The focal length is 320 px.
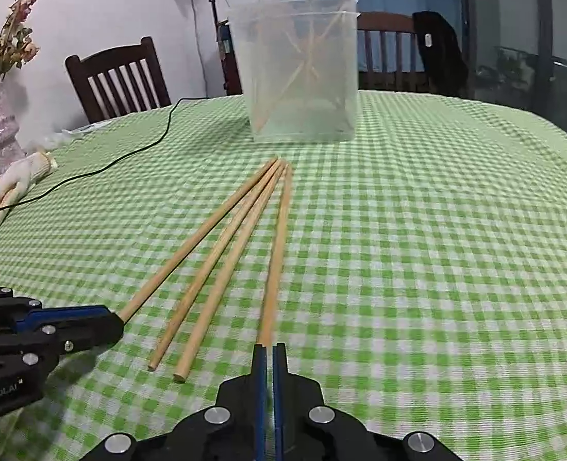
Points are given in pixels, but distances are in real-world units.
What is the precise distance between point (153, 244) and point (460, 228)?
0.768ft

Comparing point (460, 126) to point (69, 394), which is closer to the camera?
point (69, 394)

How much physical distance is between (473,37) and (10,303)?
228.8 cm

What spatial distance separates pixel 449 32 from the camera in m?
0.837

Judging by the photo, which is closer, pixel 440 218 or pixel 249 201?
pixel 440 218

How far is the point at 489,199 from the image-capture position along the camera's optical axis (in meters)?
0.238

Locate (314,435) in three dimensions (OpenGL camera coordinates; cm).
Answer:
(0.9, -5.3, -7.1)

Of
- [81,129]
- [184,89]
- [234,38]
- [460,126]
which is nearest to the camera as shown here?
[234,38]

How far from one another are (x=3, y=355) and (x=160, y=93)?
1.189m

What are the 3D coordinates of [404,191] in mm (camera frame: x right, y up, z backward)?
(102, 35, -253)

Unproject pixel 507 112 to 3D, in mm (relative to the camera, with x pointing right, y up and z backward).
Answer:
(473, 268, -519)

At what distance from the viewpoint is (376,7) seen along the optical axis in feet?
7.912

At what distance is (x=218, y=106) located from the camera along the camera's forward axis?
0.611 m

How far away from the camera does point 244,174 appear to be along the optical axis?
0.314 metres

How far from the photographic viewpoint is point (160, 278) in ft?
0.648

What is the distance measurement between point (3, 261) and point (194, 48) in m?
1.736

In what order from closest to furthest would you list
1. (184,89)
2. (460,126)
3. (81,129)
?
1. (460,126)
2. (81,129)
3. (184,89)

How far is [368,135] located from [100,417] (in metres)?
0.390

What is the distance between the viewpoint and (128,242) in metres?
0.239

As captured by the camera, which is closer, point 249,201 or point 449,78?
point 249,201

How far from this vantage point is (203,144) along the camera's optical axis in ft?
1.359

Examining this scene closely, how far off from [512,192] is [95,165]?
540 mm

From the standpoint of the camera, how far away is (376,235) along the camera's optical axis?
21.3 cm
